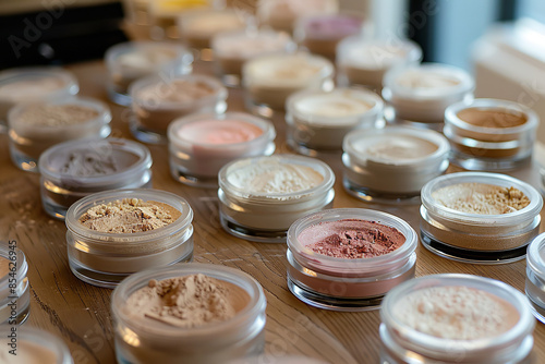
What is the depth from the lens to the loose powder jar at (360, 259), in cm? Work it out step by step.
Opposite edges: (286, 259), (416, 259)
Real size across the line of sight ≈ 4.9 cm
Apparent size = 416 - 286 = 130 px
Focal length ≈ 870 px
Distance from the camera = focal length · real size / apparent size = 870 · 4.9 / 130 = 32.8 cm
